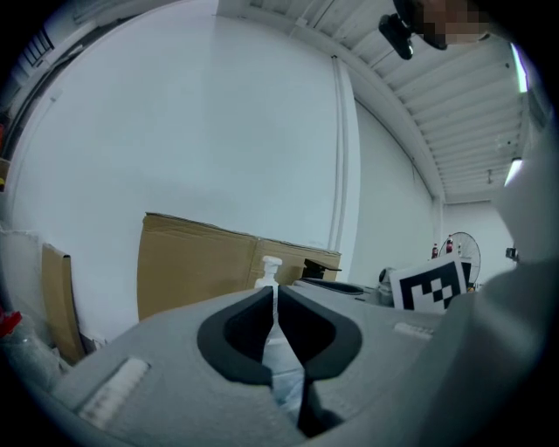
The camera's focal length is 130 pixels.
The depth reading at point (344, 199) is 485 millimetres.
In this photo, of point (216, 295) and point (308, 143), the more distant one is point (308, 143).
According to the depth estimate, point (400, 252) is 1115 millimetres from the camera.
